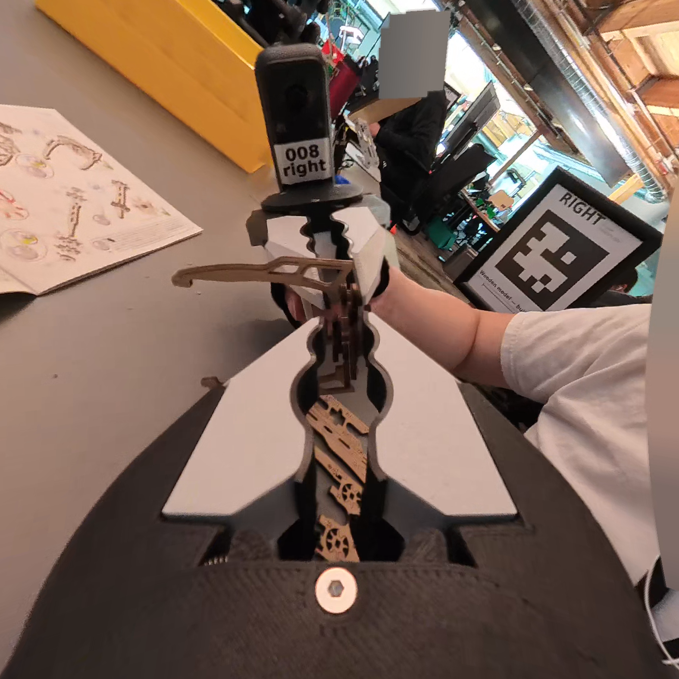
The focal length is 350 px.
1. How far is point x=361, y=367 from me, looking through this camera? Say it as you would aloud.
Thirty-three centimetres.
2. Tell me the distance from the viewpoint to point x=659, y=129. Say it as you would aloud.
Four hundred seventy centimetres.
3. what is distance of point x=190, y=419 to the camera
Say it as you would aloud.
Nine centimetres.
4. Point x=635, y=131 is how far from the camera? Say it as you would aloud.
Four hundred ninety-two centimetres.
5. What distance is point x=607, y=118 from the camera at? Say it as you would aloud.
Four hundred ninety centimetres.
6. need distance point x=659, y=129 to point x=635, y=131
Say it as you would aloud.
Twenty-nine centimetres.
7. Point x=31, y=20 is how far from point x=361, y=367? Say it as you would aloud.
Forty-eight centimetres.
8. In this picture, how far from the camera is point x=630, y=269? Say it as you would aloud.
Sixty-three centimetres.
